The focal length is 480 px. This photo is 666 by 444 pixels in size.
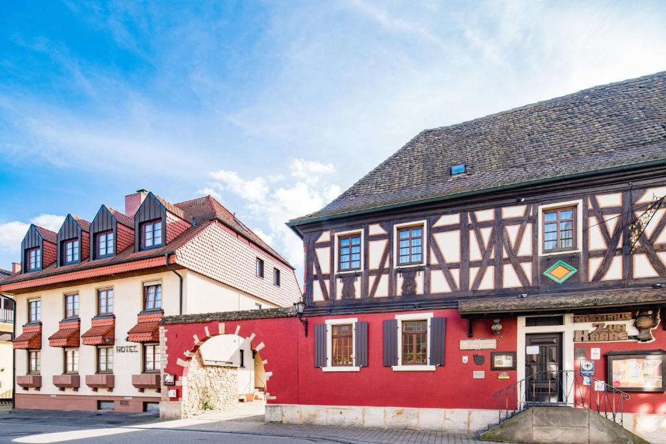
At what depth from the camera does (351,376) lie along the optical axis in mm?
14344

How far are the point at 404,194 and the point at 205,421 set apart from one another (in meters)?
9.93

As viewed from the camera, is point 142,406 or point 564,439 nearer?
point 564,439

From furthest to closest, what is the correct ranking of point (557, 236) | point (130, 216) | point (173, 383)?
point (130, 216) → point (173, 383) → point (557, 236)

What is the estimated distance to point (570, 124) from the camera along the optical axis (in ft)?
49.1

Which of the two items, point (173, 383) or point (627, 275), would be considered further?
point (173, 383)

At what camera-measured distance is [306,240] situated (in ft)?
52.1

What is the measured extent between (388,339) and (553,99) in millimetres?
10318

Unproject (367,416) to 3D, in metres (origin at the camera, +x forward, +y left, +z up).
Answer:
(13.91, -1.02, -5.67)

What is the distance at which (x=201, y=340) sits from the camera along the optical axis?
16.8 metres

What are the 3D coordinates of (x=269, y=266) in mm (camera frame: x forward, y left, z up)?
(26562, 3535, -2501)

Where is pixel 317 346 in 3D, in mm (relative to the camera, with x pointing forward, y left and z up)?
(14906, 498, -3886)

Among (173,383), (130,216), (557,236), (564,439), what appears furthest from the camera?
(130,216)

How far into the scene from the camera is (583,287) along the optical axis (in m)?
12.0

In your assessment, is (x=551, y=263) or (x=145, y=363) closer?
(x=551, y=263)

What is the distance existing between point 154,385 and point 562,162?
52.9 feet

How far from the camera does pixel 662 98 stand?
14.1 m

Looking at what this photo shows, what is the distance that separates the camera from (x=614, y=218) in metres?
11.9

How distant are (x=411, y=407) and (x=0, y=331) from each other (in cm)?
2547

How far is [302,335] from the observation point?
15.2 meters

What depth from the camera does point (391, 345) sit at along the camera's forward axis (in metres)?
13.9

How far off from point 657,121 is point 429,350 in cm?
895

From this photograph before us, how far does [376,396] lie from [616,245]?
25.0 ft
